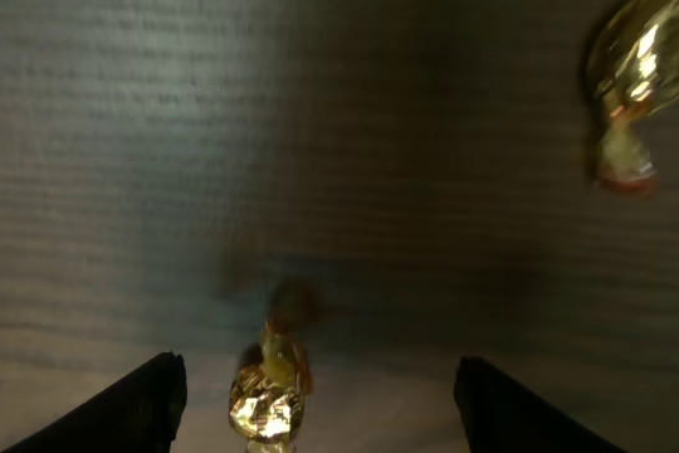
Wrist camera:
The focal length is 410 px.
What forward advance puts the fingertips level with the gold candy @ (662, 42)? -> 1.8 cm.
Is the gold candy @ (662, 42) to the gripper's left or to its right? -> Right.
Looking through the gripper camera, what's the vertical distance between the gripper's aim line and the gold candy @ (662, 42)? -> 6.8 cm up.
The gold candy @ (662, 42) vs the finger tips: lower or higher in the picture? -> Higher.
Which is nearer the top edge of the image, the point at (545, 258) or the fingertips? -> The point at (545, 258).
